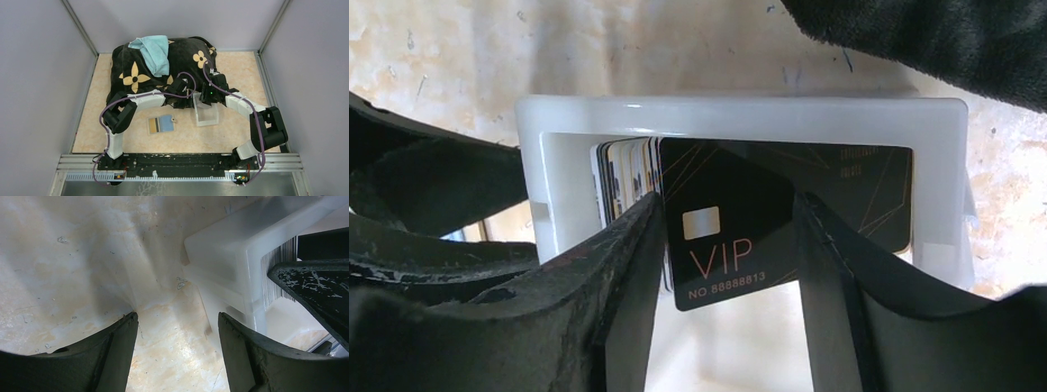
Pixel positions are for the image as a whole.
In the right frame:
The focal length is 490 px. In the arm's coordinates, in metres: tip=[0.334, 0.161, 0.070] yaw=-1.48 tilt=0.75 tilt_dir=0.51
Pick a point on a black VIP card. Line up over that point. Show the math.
Black VIP card: at (729, 248)
Spot straight below the gripper: (731, 200)
Gap right in the picture ≈ 0.003 m
Gap up in the picture ≈ -0.011 m
Picture right, in the arm's axes = (cos(yaw), sin(yaw)) = (cos(-1.48), sin(-1.48)) = (0.091, -0.996)
Picture up, in the arm's axes = (-sin(yaw), cos(yaw)) = (0.996, 0.091)
Move = gap right * picture right + gap up * picture up = 0.003 * (0.091, -0.996) + (-0.011) * (0.996, 0.091) = (-0.011, -0.004) m
Goal = tip + move = (0.334, 0.161) + (-0.011, -0.004) = (0.323, 0.157) m
Distance to move = sqrt((-0.011)^2 + (-0.004)^2) = 0.012 m
Already lined up (within 0.02 m)? 0.012 < 0.02, so yes
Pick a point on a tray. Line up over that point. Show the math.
Tray: at (742, 119)
Spot straight below the gripper: (731, 200)
Gap right in the picture ≈ 0.012 m
Gap up in the picture ≈ 0.029 m
Picture right, in the arm's axes = (cos(yaw), sin(yaw)) = (cos(-1.48), sin(-1.48)) = (0.091, -0.996)
Picture up, in the arm's axes = (-sin(yaw), cos(yaw)) = (0.996, 0.091)
Move = gap right * picture right + gap up * picture up = 0.012 * (0.091, -0.996) + 0.029 * (0.996, 0.091) = (0.030, -0.009) m
Goal = tip + move = (0.334, 0.161) + (0.030, -0.009) = (0.364, 0.152) m
Distance to move = sqrt(0.030^2 + (-0.009)^2) = 0.031 m
Already lined up (within 0.02 m)? 0.031 >= 0.02, so no
